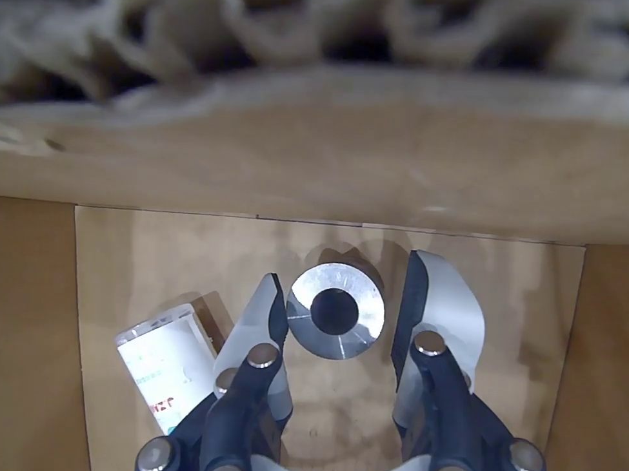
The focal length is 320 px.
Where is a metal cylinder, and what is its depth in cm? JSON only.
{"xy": [333, 303], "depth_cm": 11.4}
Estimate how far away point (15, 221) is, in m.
0.16
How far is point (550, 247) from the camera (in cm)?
16.5
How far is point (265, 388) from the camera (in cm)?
8.3
